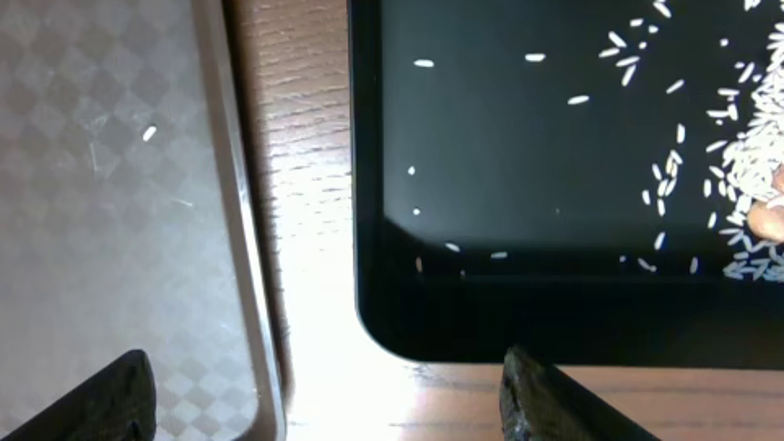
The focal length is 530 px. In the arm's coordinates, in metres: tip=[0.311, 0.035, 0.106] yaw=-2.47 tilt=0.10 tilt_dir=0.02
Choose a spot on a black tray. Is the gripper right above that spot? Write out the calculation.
Black tray: at (529, 179)
Going straight down, the gripper lands at: (342, 178)
Gap right in the image: about 0.070 m
Gap up in the image: about 0.003 m
Image right, in the arm's axes = (cos(yaw), sin(yaw)) = (cos(-2.47), sin(-2.47)) = (-0.783, -0.622)
Image up, in the arm's axes = (-sin(yaw), cos(yaw)) = (0.622, -0.783)
Move = gap right * image right + gap up * image up = 0.070 * (-0.783, -0.622) + 0.003 * (0.622, -0.783) = (-0.053, -0.046) m
New position = tip + move = (0.311, 0.035) + (-0.053, -0.046) = (0.258, -0.011) m
Distance to move = sqrt((-0.053)^2 + (-0.046)^2) = 0.070 m
Lined up (within 0.02 m)? 0.070 >= 0.02, so no
